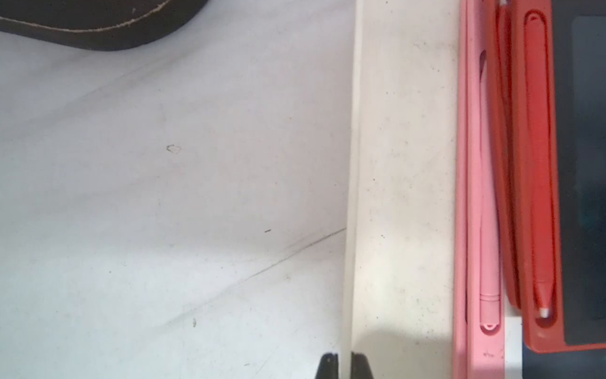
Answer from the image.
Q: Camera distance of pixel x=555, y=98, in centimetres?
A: 13 cm
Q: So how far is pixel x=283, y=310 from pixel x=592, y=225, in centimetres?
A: 14 cm
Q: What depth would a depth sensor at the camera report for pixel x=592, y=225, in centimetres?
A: 12 cm
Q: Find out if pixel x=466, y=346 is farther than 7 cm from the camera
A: yes
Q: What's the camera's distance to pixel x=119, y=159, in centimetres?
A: 16 cm
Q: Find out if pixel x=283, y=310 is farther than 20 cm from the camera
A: no
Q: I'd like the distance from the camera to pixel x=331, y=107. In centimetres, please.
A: 16 cm
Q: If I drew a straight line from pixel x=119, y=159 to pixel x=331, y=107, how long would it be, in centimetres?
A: 10 cm
